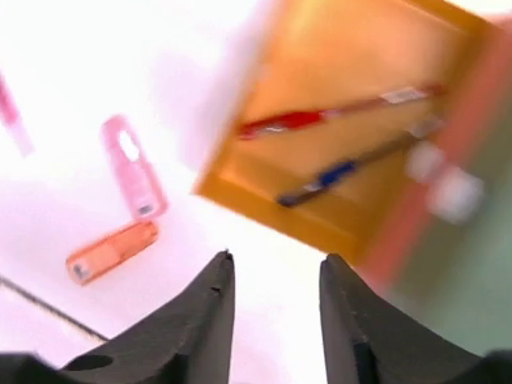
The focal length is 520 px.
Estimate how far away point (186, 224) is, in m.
0.42
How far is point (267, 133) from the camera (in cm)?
39.4
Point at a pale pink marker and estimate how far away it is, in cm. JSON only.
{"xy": [136, 176], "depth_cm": 40.6}
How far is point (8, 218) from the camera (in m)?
0.43
